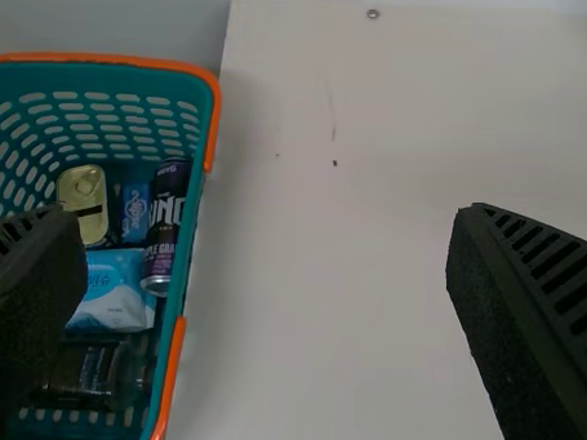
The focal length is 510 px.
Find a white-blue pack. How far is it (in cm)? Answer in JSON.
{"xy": [116, 305], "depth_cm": 52.9}
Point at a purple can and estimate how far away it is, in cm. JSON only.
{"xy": [168, 187], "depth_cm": 57.7}
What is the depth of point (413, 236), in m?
0.471
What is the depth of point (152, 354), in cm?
54.9
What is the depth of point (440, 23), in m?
0.593
